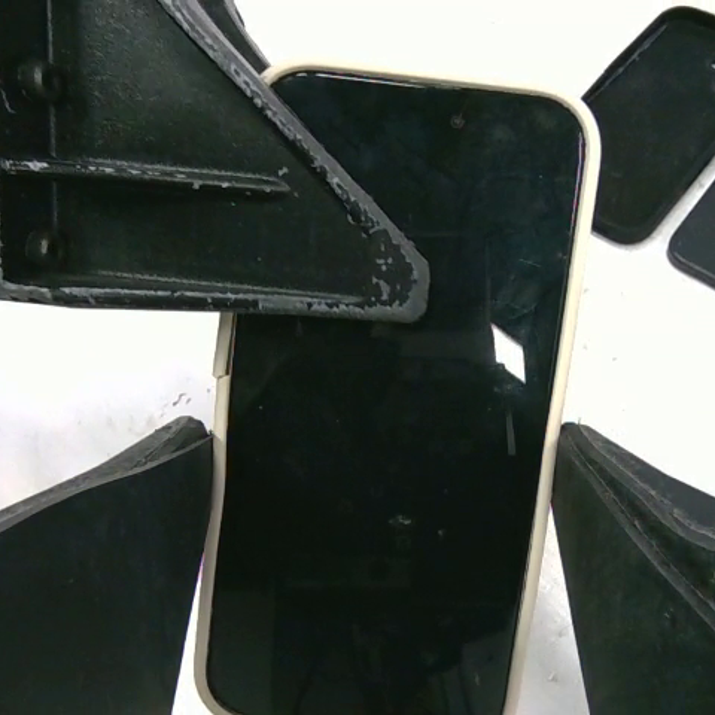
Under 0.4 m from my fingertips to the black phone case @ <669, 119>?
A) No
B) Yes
B
